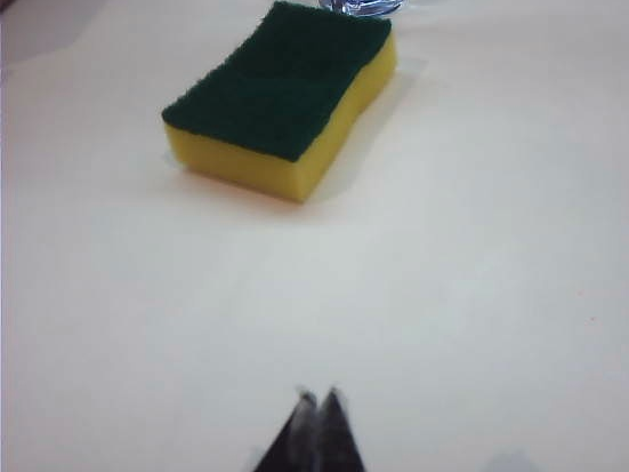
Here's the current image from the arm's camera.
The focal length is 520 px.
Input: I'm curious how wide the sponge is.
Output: 71 mm.
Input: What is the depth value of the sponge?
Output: 235 mm.
